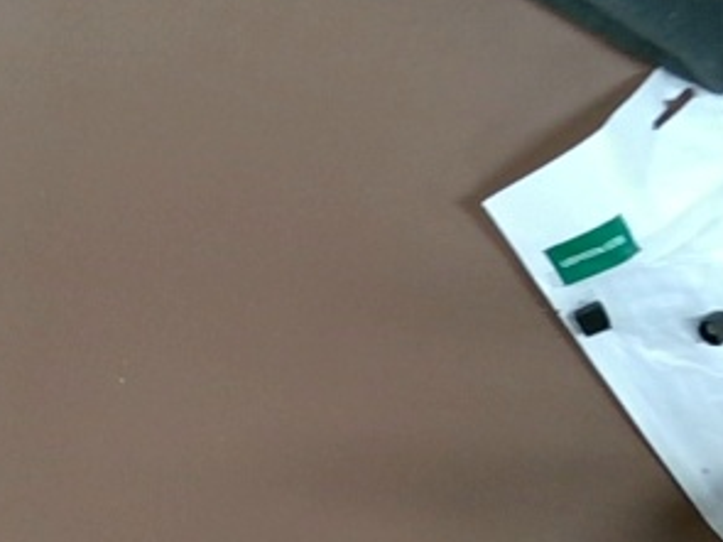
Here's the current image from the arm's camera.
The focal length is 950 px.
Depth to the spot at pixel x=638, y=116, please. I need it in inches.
Approximately 19.3in.
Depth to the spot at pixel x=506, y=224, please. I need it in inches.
Approximately 19.5in.
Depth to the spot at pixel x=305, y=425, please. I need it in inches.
Approximately 20.3in.
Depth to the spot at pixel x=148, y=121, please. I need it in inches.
Approximately 18.5in.
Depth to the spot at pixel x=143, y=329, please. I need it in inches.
Approximately 19.4in.
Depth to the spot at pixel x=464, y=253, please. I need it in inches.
Approximately 19.9in.
